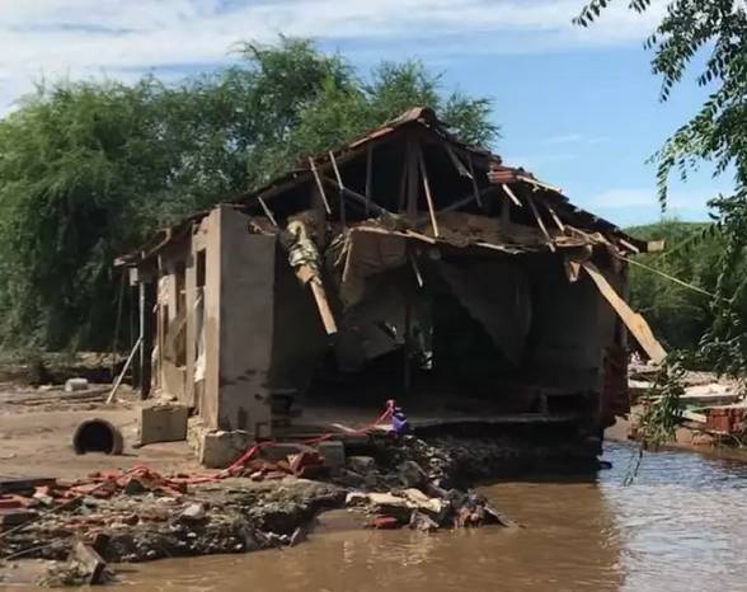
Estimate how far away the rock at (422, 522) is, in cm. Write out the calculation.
Edge pixels: (410, 518), (438, 528)
Physical size ~ 33.3 cm
Apparent size = sqrt((438 - 410)**2 + (528 - 518)**2) = 30 px
Focal length ~ 1090 px
Depth = focal length * physical size / apparent size = 1090 * 33.3 / 30 = 1209.9 cm
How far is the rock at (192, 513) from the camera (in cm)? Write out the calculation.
Edge pixels: (180, 513), (206, 513)
Physical size ~ 25.7 cm
Apparent size = 206 - 180 = 26 px
Depth = focal length * physical size / apparent size = 1090 * 25.7 / 26 = 1077.4 cm
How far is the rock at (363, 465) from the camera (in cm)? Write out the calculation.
Edge pixels: (347, 465), (375, 465)
Physical size ~ 35.4 cm
Apparent size = 375 - 347 = 28 px
Depth = focal length * physical size / apparent size = 1090 * 35.4 / 28 = 1378.1 cm
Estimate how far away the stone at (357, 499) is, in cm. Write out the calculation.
Edge pixels: (345, 500), (368, 497)
Physical size ~ 26.6 cm
Apparent size = sqrt((368 - 345)**2 + (500 - 497)**2) = 23 px
Depth = focal length * physical size / apparent size = 1090 * 26.6 / 23 = 1260.6 cm
